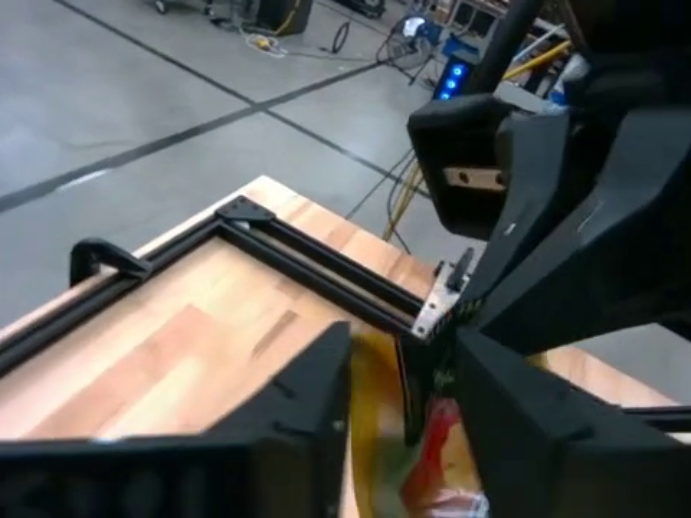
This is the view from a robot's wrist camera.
> What's the camera's distance to the surface at (85, 111)?
A. 1.4 meters B. 2.4 meters
B. 2.4 meters
> I need to know which is nearer the camera, the surface at (375, 102) or the surface at (100, 121).
A. the surface at (100, 121) B. the surface at (375, 102)
A. the surface at (100, 121)
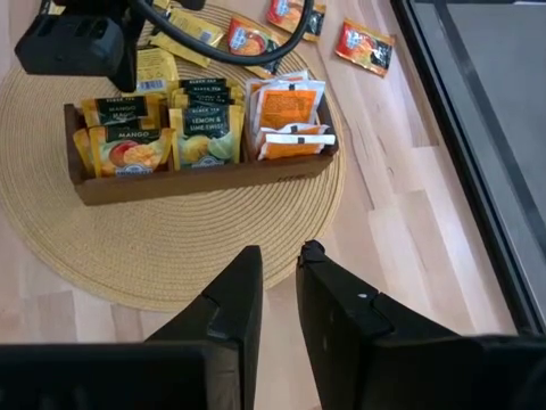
> What's the camera's distance to the surface at (435, 172)?
A. 0.2 meters B. 0.5 meters C. 0.3 meters D. 0.1 meters
B. 0.5 meters
> I need to know which is nearer the camera, the surface at (123, 369) or the surface at (507, 128).
A. the surface at (123, 369) B. the surface at (507, 128)
A. the surface at (123, 369)
